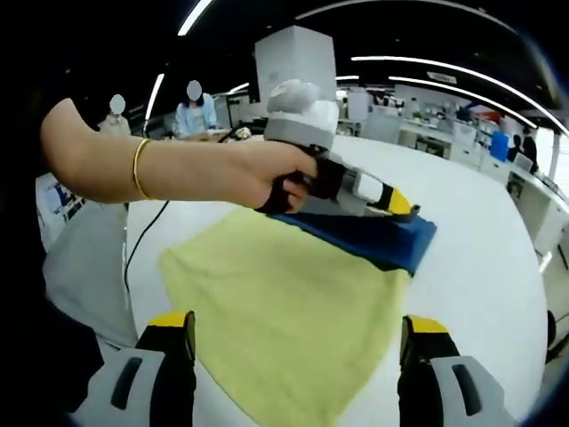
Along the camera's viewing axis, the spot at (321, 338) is 6.5 inches out.
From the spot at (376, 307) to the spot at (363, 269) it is 2.4 inches.
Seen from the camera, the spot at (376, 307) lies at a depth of 7.2 inches.
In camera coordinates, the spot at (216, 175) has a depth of 5.3 inches.
